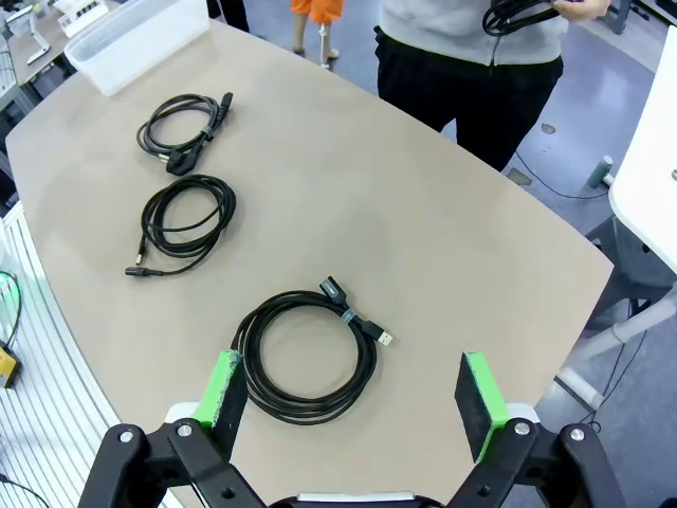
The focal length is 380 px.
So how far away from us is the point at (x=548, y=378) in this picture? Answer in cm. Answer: 38.9 cm
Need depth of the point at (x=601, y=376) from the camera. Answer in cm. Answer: 114.8 cm
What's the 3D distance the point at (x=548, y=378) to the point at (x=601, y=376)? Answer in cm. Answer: 109.0 cm
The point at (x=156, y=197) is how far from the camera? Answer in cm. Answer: 51.9 cm
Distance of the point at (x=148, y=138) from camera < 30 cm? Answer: no
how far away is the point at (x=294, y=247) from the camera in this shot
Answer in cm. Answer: 48.4 cm
